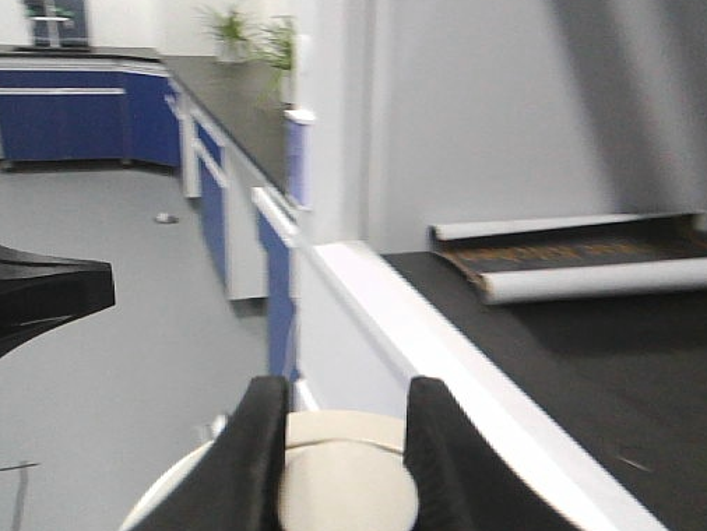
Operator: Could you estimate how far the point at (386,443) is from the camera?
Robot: Close to 13.8 centimeters.
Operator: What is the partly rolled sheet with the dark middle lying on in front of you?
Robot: the dark countertop
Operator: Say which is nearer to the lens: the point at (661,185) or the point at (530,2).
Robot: Closer: the point at (530,2)
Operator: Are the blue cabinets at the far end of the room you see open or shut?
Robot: shut
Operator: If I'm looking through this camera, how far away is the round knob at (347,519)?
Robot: About 10.7 centimeters from the camera.
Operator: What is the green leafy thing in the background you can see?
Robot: plant
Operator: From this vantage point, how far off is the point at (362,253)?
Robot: Roughly 82.9 centimeters.
